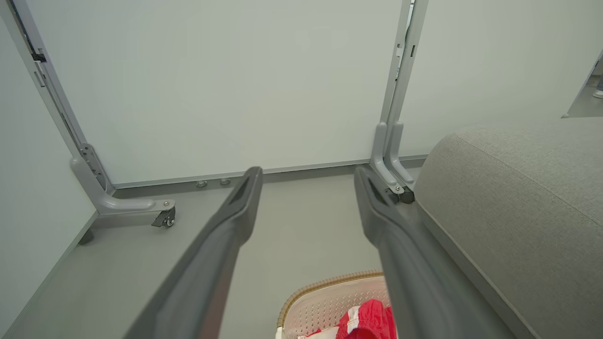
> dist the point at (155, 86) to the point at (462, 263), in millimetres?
906
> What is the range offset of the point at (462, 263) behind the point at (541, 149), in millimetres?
91
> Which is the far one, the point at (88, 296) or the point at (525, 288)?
point at (88, 296)
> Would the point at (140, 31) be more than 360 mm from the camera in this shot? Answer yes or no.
Yes
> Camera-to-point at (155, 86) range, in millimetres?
622
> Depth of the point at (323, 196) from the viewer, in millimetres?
834
